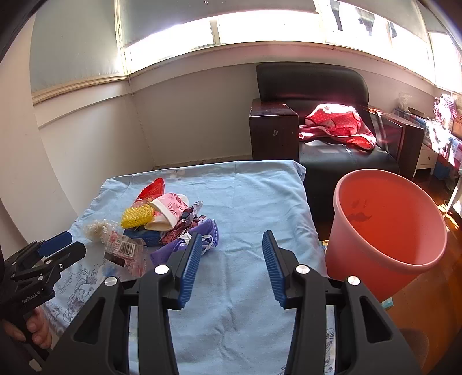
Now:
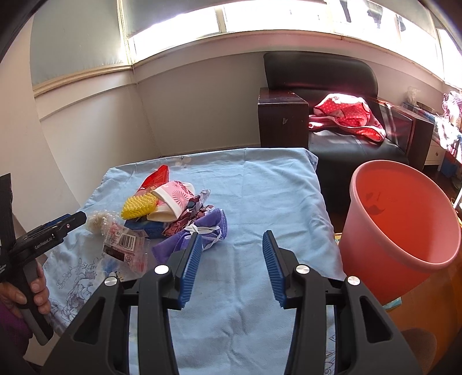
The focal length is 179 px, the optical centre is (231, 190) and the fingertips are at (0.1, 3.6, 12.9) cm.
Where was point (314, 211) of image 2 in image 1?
[299, 219]
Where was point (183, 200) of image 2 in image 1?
[178, 211]
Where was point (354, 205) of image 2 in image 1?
[337, 215]
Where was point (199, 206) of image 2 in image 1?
[193, 216]
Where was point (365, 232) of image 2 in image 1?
[348, 240]
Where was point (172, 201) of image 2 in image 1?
[168, 212]
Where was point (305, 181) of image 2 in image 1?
[292, 192]
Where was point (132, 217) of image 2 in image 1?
[131, 226]
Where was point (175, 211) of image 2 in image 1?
[171, 221]
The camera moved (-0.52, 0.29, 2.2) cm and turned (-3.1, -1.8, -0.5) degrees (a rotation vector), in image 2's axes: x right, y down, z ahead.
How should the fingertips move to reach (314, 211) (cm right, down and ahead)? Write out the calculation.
Same point in image 1: (299, 219)
Lens distortion: small
Without the rotation = (299, 219) rotated by (3.1, 1.8, 0.5) degrees = (305, 210)
Disparity in x = 305 - 314 = -9 px, too small to triangulate
Estimated depth ≈ 21.9 cm
Right of the camera ≈ 11.0 cm
Down from the camera ≈ 2.8 cm
From the fingertips = (right, down, depth) - fingertips = (11.0, 2.8, 21.9) - (0.1, 3.6, 12.9) = (10.9, -0.8, 9.0) cm
Between the fingers? no
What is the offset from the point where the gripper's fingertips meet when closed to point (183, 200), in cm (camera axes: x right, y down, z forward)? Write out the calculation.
Same point in image 1: (178, 211)
Lens distortion: small
Without the rotation = (178, 211) rotated by (3.1, 1.8, 0.5) degrees = (184, 201)
Disparity in x = 184 - 183 = 1 px, too small to triangulate
Estimated depth ≈ 25.0 cm
Right of the camera ≈ -7.0 cm
Down from the camera ≈ 1.5 cm
From the fingertips = (right, down, depth) - fingertips = (-7.0, 1.5, 25.0) - (0.1, 3.6, 12.9) = (-7.1, -2.1, 12.1) cm
Between the fingers? no
